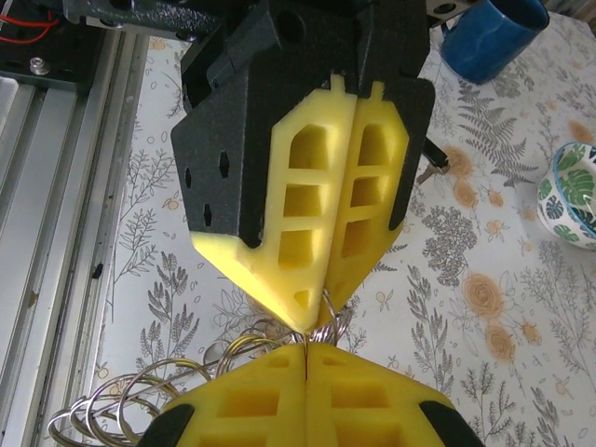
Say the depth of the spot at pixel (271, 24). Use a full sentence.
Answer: The spot at pixel (271, 24) sits 6.7 cm from the camera.
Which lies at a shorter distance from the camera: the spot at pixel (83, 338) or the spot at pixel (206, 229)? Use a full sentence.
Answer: Between the spot at pixel (83, 338) and the spot at pixel (206, 229), the lens is nearest to the spot at pixel (206, 229).
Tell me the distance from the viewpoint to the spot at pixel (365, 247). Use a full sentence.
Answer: In this image, the depth of the spot at pixel (365, 247) is roughly 9.8 cm.
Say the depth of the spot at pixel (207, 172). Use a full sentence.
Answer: The spot at pixel (207, 172) appears at a camera distance of 8.5 cm.
